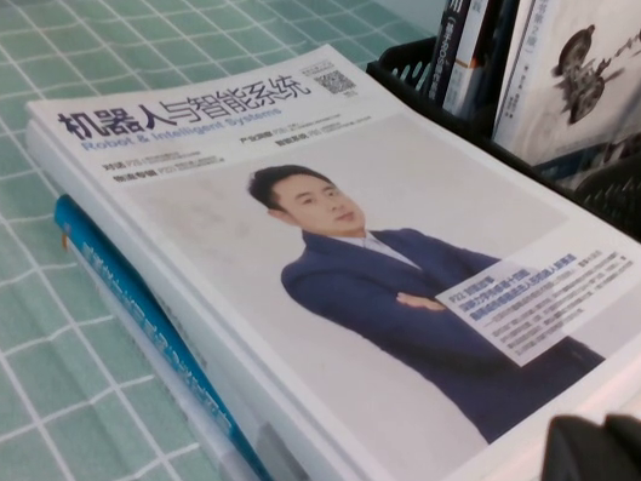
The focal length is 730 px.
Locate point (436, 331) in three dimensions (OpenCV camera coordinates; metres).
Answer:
(0.051, 0.040, 0.323)

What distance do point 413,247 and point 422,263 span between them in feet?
0.04

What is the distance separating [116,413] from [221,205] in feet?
0.37

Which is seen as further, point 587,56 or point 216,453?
point 587,56

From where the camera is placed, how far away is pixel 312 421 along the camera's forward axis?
270 millimetres

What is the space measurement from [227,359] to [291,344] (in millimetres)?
27

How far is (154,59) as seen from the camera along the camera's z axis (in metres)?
0.58

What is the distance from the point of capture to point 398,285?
0.34 meters

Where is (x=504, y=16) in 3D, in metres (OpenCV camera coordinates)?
(0.111, -0.135, 0.454)

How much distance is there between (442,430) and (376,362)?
39 mm

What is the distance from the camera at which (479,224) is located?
39.0 centimetres

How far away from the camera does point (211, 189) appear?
0.38m

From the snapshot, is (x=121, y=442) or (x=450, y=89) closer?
(x=121, y=442)

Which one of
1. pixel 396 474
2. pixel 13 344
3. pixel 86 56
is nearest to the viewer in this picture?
pixel 396 474

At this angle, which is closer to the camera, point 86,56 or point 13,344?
point 13,344

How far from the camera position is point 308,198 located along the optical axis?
1.280 ft

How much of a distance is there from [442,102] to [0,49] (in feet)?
1.10

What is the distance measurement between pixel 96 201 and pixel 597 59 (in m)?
0.32

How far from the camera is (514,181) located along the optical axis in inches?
16.71

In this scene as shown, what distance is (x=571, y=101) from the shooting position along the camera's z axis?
1.607 ft

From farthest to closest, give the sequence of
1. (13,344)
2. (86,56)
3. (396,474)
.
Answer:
1. (86,56)
2. (13,344)
3. (396,474)

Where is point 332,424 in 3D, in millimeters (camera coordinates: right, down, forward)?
(4, 68, 269)

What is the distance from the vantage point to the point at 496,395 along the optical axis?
298 millimetres
